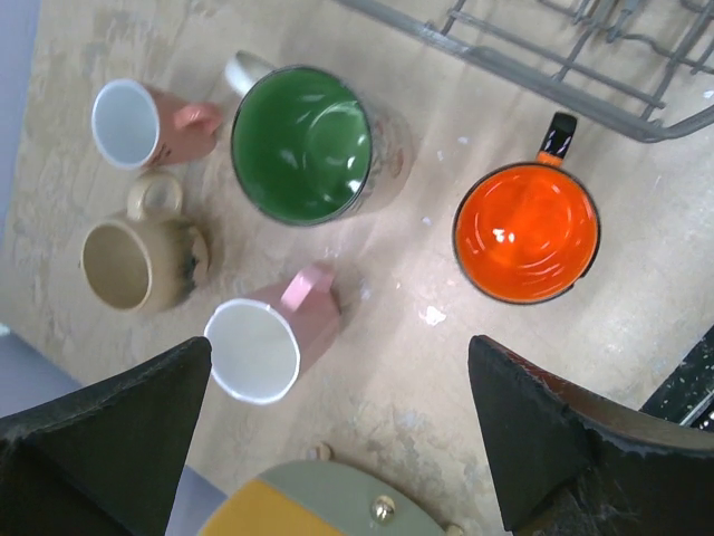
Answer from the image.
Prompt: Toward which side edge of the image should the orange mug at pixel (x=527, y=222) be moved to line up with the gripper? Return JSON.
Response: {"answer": "left"}

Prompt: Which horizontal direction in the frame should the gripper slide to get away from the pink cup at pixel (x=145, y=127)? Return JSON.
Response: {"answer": "right"}

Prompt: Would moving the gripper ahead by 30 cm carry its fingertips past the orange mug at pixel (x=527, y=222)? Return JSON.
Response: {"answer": true}

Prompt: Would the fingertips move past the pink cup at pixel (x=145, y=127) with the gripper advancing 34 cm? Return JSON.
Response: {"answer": true}

